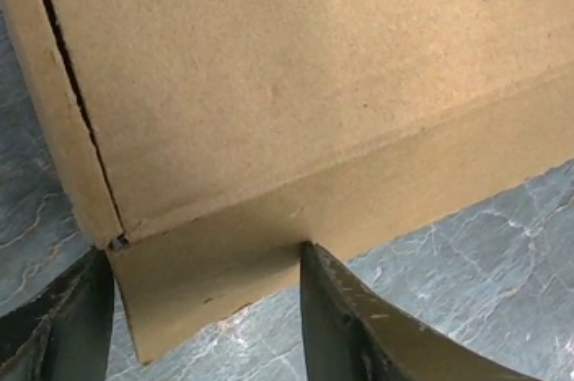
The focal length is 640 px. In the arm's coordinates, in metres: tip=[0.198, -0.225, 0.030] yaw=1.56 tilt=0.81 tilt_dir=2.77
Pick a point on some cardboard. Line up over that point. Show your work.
Cardboard: pixel (323, 17)
Spot straight below the gripper: (205, 265)
Gap right in the image ~ 0.011 m
Gap up in the image ~ 0.053 m
Image right, in the arm's axes = (cos(yaw), sin(yaw)) = (cos(1.56), sin(1.56)) = (0.011, 1.000)
Image up, in the arm's axes = (-sin(yaw), cos(yaw)) = (-1.000, 0.011)
Move = gap right * image right + gap up * image up = 0.011 * (0.011, 1.000) + 0.053 * (-1.000, 0.011) = (-0.053, 0.012) m
New position = tip + move = (0.198, -0.225) + (-0.053, 0.012) = (0.145, -0.213) m
Length of the move = sqrt((-0.053)**2 + 0.012**2) = 0.054 m
Lined up before the move (within 0.02 m)? 0.054 >= 0.02, so no
